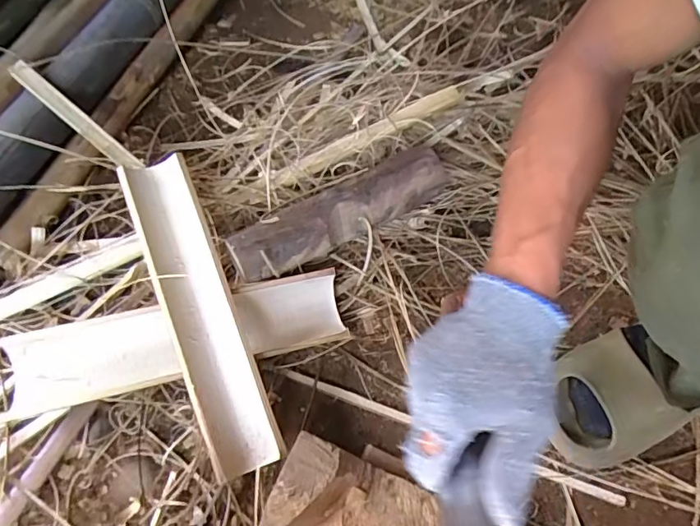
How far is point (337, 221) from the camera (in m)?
0.549
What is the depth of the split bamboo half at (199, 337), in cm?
50.8
